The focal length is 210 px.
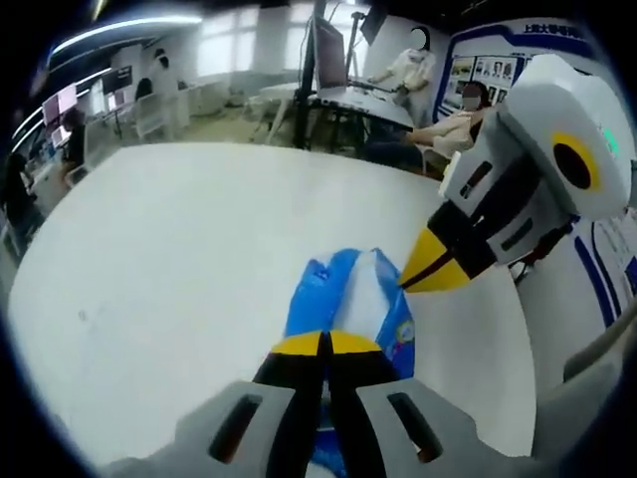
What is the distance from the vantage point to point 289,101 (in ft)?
5.274

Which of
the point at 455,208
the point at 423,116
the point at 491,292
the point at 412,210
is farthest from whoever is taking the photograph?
the point at 423,116

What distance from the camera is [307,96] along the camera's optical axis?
512 mm

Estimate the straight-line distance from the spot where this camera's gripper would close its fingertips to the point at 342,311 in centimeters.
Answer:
2.1

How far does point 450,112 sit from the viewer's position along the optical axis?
2497 millimetres

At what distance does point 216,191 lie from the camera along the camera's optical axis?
0.299m

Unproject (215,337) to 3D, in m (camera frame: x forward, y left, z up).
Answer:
(0.153, 0.098, -0.089)

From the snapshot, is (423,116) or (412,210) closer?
(412,210)

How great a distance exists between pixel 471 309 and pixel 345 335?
20.2 cm

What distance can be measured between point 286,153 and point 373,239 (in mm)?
277

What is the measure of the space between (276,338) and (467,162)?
191 millimetres

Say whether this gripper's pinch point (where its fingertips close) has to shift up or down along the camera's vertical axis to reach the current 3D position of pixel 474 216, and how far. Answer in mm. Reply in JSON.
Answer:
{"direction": "up", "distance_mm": 62}

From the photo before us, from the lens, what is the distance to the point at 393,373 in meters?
0.063

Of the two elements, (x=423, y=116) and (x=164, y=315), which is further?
(x=423, y=116)

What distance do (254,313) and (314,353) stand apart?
0.383ft

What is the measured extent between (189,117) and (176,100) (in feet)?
2.222

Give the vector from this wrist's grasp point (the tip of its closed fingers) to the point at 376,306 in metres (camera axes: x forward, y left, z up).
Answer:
(0.013, -0.037, 0.003)

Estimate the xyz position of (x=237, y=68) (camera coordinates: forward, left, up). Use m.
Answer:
(2.869, 1.755, 3.339)

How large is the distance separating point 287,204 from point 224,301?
0.537ft

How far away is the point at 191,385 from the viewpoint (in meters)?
0.115

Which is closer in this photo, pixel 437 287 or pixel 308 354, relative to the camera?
pixel 308 354

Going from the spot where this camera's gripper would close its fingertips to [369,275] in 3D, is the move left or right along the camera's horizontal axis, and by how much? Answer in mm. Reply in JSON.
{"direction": "right", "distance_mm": 35}

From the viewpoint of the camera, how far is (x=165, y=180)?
1.023ft

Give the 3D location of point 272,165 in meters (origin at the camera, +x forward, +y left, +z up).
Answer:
(0.374, 0.102, 0.136)

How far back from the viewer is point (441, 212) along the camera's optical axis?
0.110 metres

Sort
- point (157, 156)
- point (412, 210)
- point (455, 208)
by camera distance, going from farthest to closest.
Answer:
1. point (157, 156)
2. point (412, 210)
3. point (455, 208)

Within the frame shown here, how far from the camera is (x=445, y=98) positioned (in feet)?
8.691
